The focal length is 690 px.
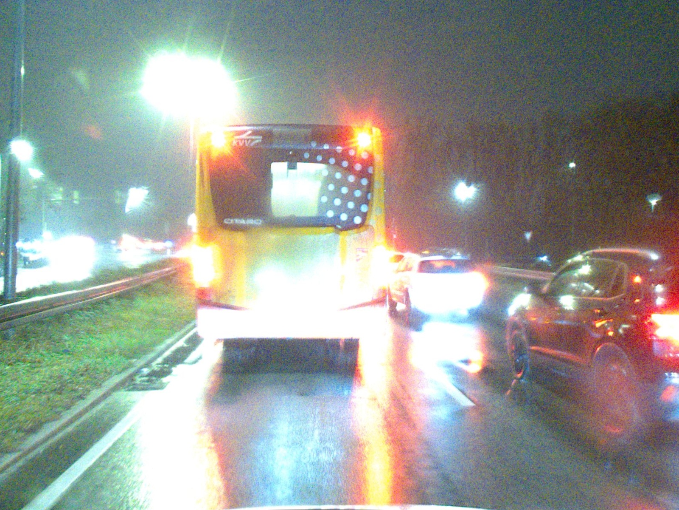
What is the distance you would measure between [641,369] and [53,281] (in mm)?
10163

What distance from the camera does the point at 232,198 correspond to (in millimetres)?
8699

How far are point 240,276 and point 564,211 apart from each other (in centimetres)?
3744

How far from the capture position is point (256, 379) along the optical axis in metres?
8.40

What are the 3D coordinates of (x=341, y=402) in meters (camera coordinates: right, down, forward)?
(0.03, 1.80, 8.78)

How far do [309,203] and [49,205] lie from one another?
60934 mm

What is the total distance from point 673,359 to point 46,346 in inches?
300

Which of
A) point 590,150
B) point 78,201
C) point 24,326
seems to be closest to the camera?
point 24,326

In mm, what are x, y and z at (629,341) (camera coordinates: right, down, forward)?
(2353, 671, 5616)

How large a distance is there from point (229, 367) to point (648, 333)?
5454 mm

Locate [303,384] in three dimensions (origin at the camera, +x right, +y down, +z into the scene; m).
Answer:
(-0.45, 1.51, 8.37)

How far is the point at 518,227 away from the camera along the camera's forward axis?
55.8 meters

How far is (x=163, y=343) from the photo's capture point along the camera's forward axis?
10.7 meters

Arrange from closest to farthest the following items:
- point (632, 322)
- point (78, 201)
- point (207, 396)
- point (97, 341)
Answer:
1. point (632, 322)
2. point (207, 396)
3. point (97, 341)
4. point (78, 201)

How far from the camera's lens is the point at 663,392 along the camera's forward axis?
17.5 feet

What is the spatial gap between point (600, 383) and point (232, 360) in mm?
5052

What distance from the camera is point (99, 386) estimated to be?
7.27m

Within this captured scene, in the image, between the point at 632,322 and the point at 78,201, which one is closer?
the point at 632,322

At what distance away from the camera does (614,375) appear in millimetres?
6097

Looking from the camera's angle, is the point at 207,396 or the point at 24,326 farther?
the point at 24,326

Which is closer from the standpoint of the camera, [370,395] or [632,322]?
[632,322]

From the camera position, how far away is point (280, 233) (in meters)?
8.70

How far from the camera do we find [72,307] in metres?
11.2
